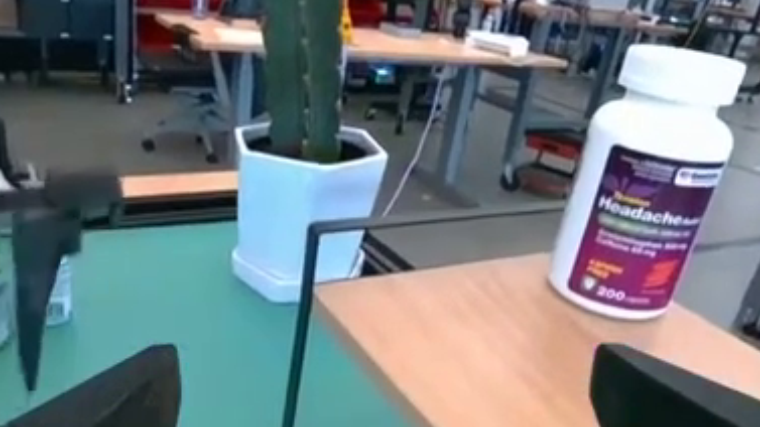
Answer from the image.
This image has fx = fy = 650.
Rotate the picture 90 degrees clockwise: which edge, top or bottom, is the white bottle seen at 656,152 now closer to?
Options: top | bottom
bottom
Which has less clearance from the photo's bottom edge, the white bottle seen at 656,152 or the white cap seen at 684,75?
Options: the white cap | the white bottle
the white bottle
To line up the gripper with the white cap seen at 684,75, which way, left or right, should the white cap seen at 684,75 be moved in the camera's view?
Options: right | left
left
